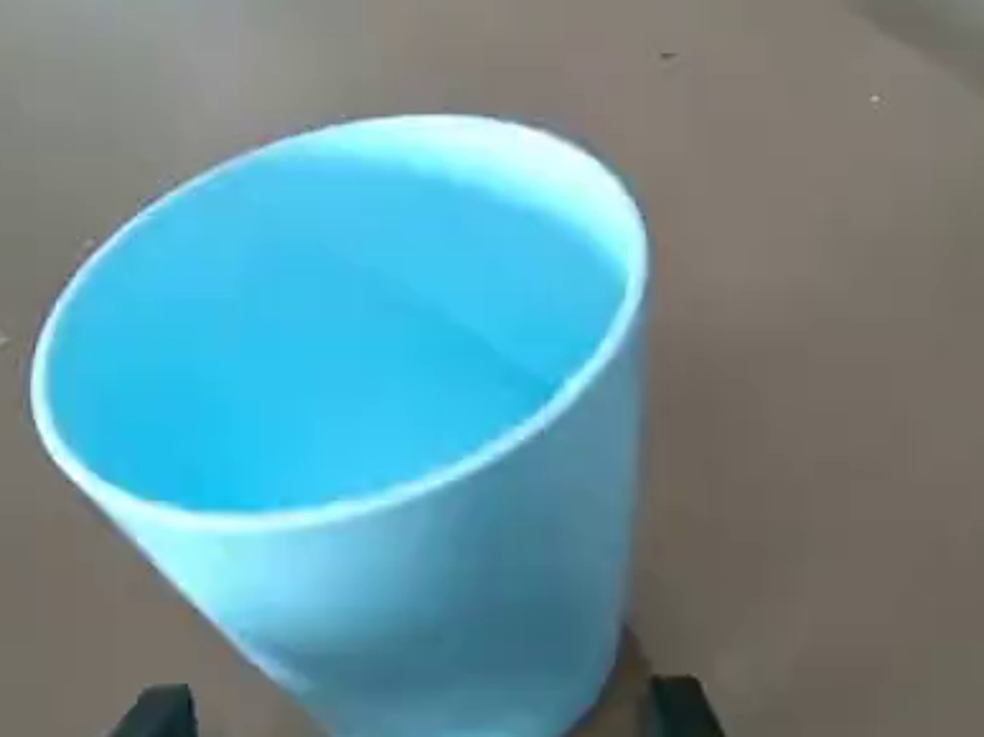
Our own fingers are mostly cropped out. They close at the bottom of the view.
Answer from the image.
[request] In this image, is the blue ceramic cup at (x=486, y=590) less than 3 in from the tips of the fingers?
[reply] yes
